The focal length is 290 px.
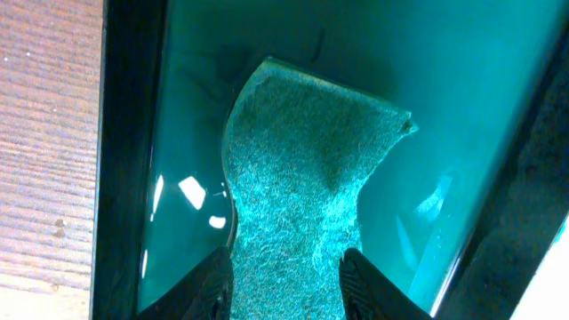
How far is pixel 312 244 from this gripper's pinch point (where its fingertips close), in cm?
3.3

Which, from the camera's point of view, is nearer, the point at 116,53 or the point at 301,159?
the point at 116,53

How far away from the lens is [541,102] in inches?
5.44

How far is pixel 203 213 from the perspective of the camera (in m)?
0.14

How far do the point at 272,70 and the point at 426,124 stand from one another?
0.285 ft

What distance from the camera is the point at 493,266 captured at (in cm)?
14.8

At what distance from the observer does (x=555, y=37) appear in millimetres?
135

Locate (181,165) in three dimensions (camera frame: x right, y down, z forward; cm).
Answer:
(-4.9, 0.2, 13.4)

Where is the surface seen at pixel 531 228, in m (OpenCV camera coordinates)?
(0.114, 0.032, 0.134)

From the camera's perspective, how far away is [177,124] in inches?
5.03

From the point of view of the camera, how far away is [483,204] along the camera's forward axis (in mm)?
158

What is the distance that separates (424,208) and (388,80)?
0.07 meters

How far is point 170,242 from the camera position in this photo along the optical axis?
14.4 centimetres

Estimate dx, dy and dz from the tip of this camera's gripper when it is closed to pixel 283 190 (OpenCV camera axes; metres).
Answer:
(0.000, -0.021, 0.023)

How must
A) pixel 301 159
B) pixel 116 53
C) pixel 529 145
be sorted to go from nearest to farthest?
1. pixel 116 53
2. pixel 301 159
3. pixel 529 145

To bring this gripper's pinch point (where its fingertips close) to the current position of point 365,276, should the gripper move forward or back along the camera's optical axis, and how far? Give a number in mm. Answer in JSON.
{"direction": "back", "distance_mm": 23}

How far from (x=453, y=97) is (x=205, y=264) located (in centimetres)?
13.6

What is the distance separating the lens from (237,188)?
0.12 metres

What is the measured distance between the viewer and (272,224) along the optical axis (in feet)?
0.41

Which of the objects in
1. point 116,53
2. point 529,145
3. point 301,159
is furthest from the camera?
point 529,145

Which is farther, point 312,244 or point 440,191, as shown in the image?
point 440,191

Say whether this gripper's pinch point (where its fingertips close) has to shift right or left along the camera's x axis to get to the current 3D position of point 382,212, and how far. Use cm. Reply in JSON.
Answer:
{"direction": "right", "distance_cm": 5.3}

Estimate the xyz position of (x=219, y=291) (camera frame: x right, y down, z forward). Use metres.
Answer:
(-0.019, 0.036, 0.079)

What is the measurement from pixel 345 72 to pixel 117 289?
0.460ft

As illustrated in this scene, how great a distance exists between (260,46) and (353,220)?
0.09 meters

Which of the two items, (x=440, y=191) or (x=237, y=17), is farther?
(x=440, y=191)

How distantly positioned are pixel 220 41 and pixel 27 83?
8.3 cm
